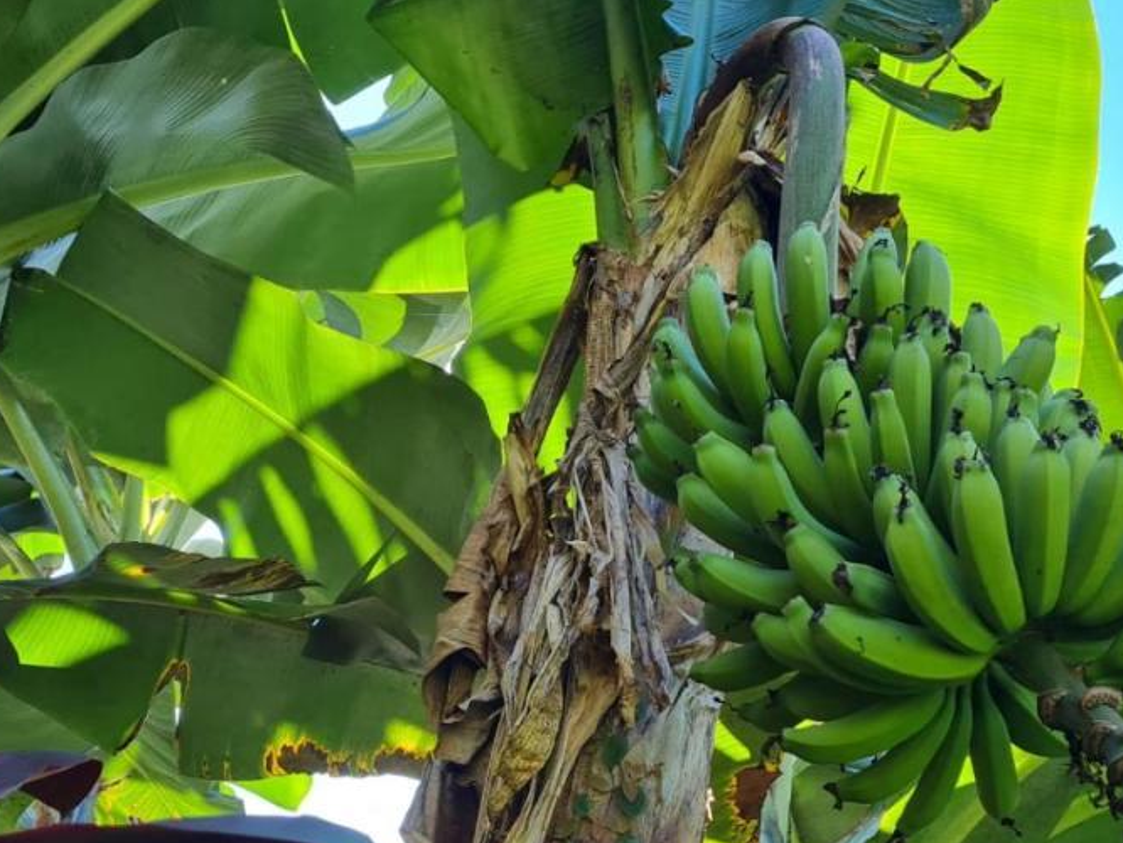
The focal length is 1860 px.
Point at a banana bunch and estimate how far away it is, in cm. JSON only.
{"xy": [916, 530], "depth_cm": 140.1}
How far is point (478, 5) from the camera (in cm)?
209.4
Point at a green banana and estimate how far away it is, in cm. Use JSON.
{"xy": [886, 649], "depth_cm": 141.5}
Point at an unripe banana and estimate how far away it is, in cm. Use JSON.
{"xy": [1039, 525], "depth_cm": 142.3}
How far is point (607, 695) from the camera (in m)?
1.605
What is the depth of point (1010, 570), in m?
1.416
